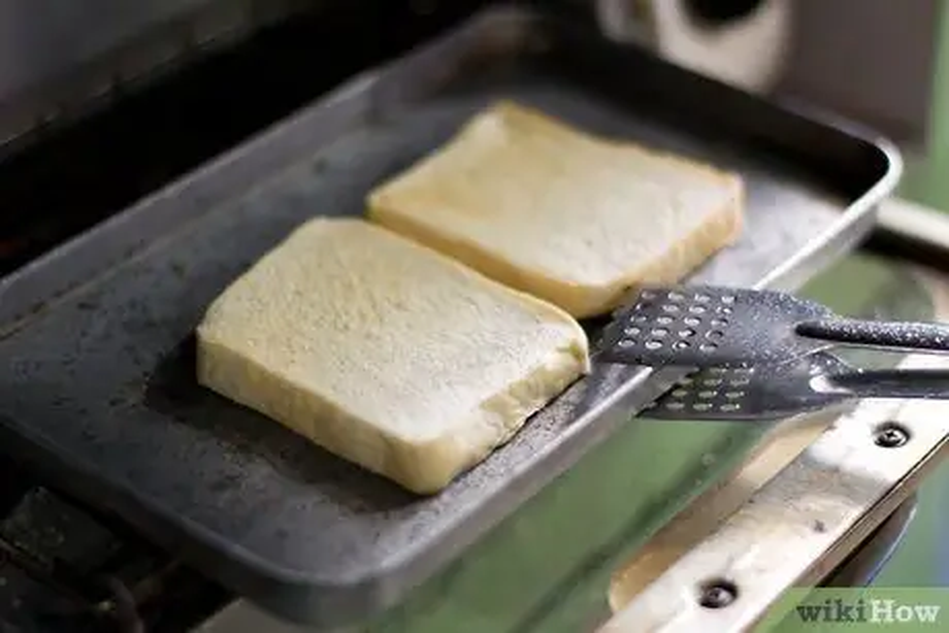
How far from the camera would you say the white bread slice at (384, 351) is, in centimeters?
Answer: 96.6 cm.
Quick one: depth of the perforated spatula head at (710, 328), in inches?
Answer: The depth is 37.8 in.
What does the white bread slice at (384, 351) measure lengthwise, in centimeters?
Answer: Best guess, 13.5 cm.
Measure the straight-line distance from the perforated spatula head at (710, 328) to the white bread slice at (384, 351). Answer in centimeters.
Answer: My estimate is 11.8 cm.
